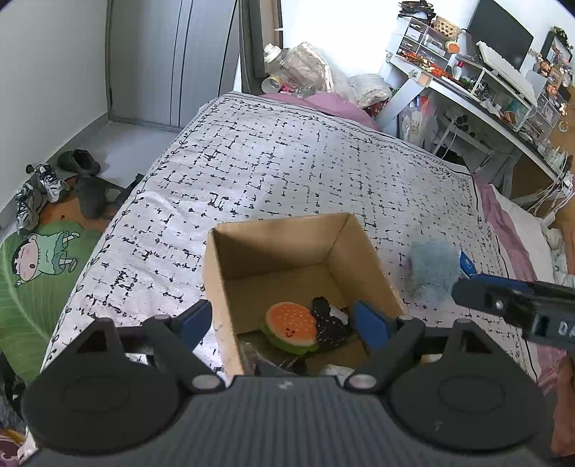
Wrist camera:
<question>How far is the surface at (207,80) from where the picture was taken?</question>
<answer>42.9 in.</answer>
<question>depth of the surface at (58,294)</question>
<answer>24.3 in.</answer>
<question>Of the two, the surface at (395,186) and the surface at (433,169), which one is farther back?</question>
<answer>The surface at (433,169).</answer>
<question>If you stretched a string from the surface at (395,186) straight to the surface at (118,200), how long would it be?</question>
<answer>37.7 in.</answer>
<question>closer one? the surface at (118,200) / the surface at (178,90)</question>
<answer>The surface at (118,200).</answer>
